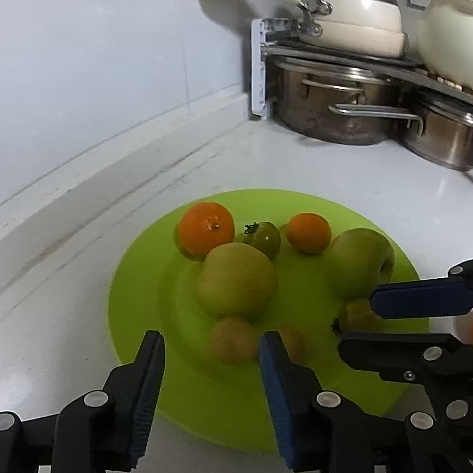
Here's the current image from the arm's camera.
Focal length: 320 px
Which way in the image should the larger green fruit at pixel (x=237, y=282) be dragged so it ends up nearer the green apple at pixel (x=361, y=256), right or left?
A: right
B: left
A
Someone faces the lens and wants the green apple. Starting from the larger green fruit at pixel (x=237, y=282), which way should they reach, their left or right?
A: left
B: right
A
